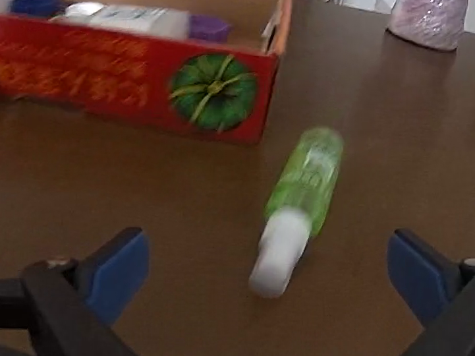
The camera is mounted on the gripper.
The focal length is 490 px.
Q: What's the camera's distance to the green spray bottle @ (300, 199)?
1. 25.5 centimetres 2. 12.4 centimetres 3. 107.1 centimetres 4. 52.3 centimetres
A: 1
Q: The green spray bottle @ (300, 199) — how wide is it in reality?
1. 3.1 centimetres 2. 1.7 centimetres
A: 1
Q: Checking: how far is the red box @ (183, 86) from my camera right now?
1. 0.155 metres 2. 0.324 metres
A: 2
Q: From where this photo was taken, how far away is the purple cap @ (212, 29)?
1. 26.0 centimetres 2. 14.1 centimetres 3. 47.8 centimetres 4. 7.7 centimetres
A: 3
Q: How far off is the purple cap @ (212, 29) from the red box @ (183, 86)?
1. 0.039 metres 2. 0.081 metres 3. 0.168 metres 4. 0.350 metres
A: 3
